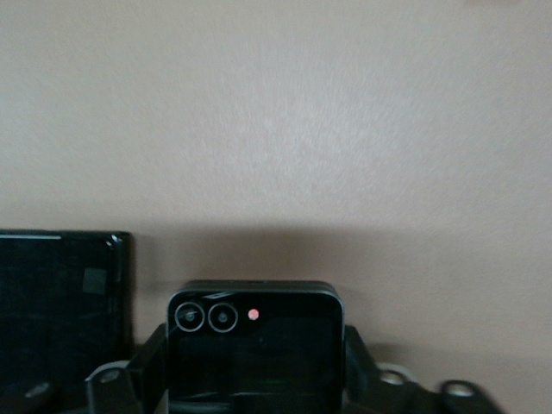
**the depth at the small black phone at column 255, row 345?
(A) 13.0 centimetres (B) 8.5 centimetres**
(A)

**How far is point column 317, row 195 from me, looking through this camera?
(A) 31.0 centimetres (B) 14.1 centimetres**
(B)

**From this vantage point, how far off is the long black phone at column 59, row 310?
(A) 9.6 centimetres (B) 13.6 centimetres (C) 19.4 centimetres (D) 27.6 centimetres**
(B)

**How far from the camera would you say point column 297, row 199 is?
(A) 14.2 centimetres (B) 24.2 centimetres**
(A)

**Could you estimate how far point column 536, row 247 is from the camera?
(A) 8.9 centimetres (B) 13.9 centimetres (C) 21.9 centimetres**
(B)

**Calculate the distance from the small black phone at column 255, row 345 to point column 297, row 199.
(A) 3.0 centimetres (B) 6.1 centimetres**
(B)

